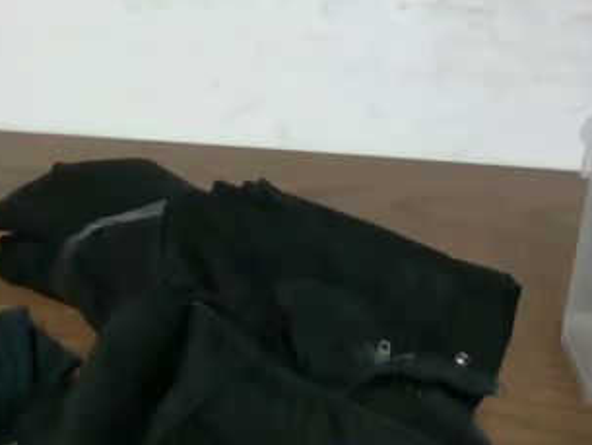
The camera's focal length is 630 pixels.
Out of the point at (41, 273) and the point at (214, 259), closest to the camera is the point at (214, 259).
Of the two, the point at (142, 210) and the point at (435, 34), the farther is the point at (435, 34).
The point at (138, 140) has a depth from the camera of twenty-four inches.
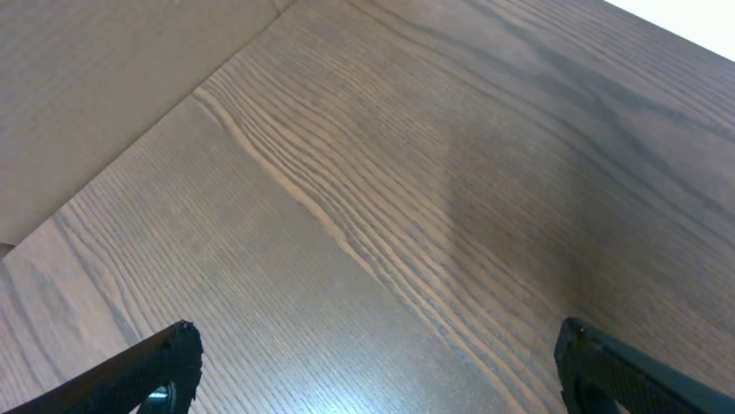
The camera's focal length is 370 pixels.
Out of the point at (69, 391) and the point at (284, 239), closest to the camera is the point at (69, 391).
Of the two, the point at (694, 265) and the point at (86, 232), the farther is the point at (86, 232).
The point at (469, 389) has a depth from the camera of eleven inches.
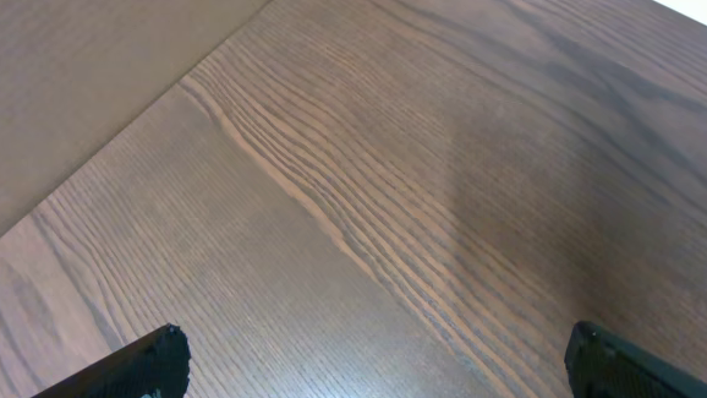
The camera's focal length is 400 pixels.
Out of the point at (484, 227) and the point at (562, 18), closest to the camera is the point at (484, 227).
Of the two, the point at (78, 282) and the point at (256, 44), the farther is the point at (256, 44).
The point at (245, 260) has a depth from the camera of thirteen inches.
